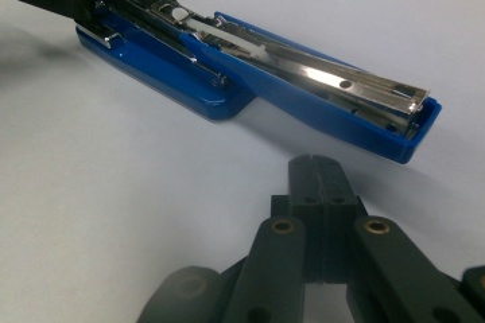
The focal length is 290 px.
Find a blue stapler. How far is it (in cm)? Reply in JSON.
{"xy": [210, 59], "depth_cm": 13.3}
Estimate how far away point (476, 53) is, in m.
0.17
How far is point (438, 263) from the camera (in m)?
0.10
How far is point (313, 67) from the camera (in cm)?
11.2
